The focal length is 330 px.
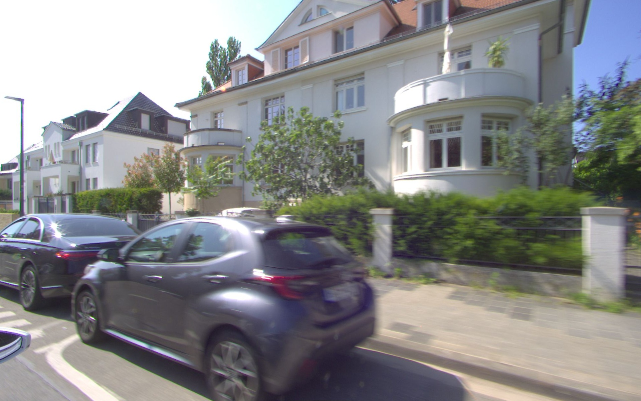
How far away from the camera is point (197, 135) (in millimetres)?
19429

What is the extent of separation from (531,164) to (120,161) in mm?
30672

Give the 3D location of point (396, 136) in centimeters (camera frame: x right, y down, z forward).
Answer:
(320, -285, 1382)

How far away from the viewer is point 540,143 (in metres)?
9.43

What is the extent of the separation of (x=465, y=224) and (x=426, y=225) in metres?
0.74

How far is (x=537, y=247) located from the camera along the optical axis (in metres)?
5.56

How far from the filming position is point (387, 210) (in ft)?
22.9

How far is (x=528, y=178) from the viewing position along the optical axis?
10.2 metres

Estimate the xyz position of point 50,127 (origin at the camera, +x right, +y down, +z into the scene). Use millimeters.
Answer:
(-28879, -8143, 35048)

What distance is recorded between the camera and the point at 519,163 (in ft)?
30.9

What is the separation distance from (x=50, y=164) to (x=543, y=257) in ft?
147

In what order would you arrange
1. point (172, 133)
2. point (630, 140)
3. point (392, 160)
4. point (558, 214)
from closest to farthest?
point (558, 214) → point (630, 140) → point (392, 160) → point (172, 133)

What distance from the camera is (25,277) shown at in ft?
17.2

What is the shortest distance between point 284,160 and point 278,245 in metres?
11.6

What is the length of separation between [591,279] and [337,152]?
12000mm

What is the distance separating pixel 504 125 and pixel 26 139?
18.7m

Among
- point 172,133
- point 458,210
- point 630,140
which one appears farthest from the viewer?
point 172,133

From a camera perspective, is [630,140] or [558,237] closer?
[558,237]

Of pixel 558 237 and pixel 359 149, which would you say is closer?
pixel 558 237

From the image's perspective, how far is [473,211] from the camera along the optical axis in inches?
245

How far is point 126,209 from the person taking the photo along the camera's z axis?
13845 mm

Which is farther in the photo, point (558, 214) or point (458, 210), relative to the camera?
point (458, 210)

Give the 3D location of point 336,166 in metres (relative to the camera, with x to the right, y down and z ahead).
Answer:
(0.65, -1.60, 13.50)
